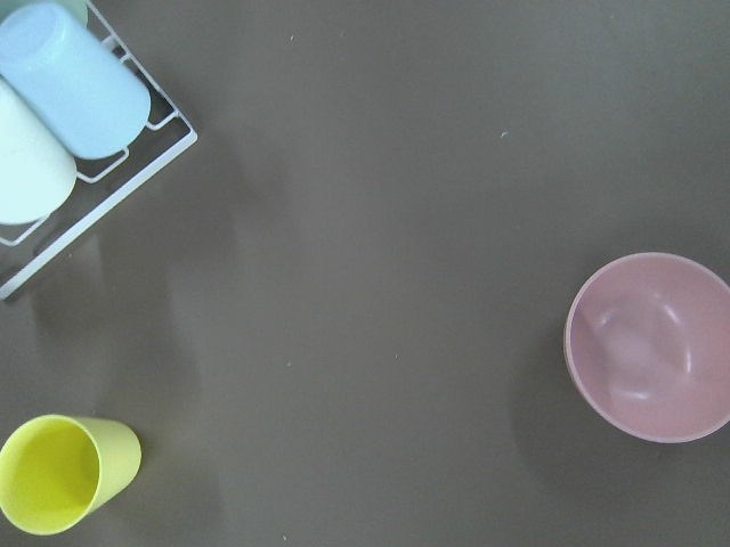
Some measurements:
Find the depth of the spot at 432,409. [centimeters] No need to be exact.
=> around 43cm
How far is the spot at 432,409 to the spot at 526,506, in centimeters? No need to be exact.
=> around 10cm
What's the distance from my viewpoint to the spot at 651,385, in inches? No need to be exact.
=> around 17in
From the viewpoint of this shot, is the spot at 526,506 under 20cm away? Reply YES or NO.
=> NO
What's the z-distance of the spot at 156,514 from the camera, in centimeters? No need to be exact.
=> around 42cm
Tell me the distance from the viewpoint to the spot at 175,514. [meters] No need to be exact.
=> around 0.42m
